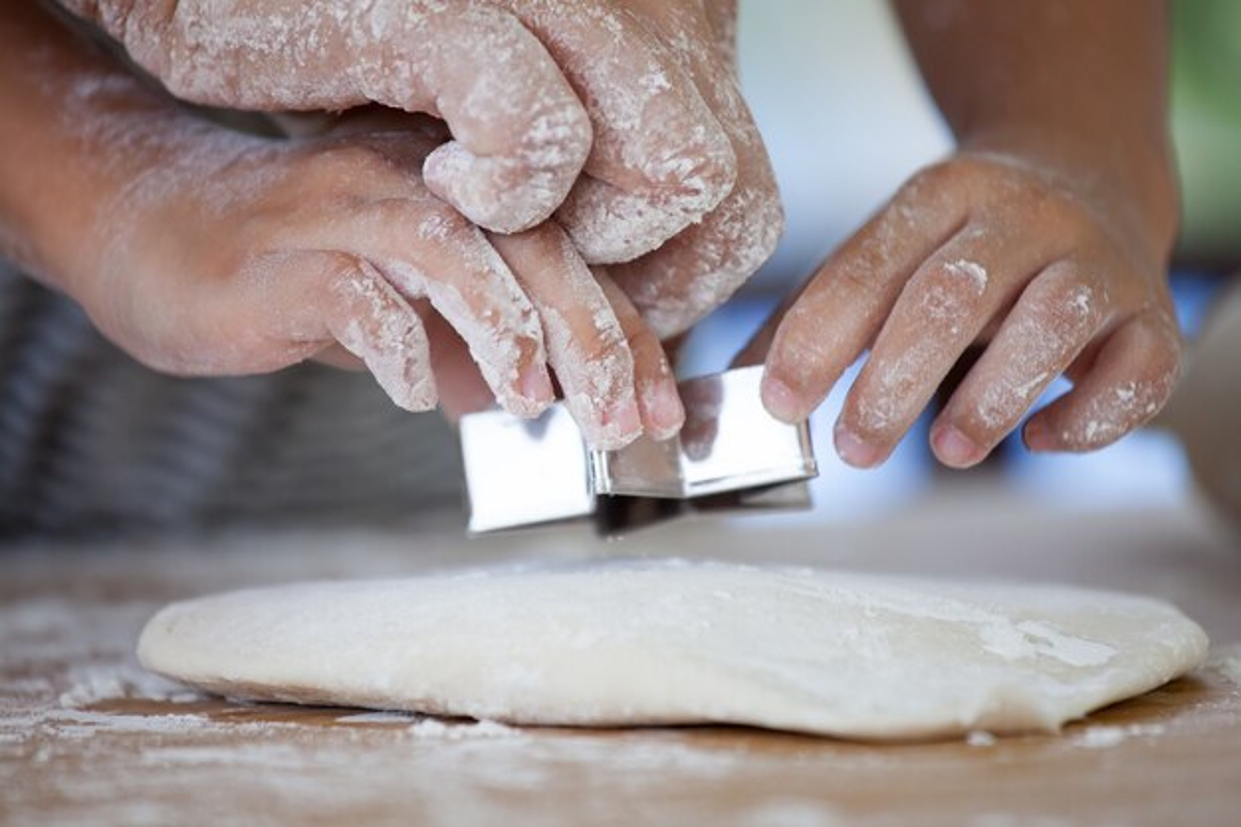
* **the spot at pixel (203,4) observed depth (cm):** 43.4
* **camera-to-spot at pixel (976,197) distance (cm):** 47.2
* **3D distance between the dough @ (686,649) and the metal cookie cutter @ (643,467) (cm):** 7.0
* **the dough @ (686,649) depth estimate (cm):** 38.7
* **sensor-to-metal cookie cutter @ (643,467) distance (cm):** 44.9
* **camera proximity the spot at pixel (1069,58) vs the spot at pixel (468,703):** spot at pixel (468,703)
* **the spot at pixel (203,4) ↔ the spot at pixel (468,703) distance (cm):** 15.3
